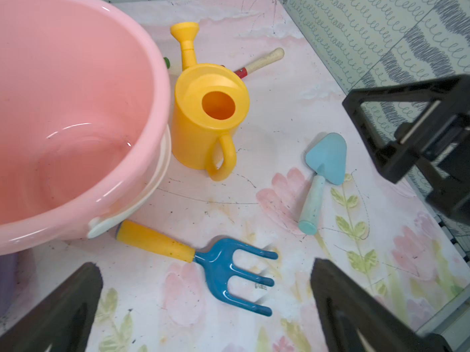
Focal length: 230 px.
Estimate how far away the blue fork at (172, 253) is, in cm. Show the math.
True span ≈ 20.9 cm
Opposite edges: (115, 235), (273, 285)
Apparent span = √((273 - 115)² + (285 - 235)²) = 166 px
Distance = focal length × true span / apparent span = 230 × 20.9 / 166 = 29.0 cm
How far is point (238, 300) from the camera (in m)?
0.286
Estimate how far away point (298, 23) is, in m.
0.675
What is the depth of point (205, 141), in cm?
27.9
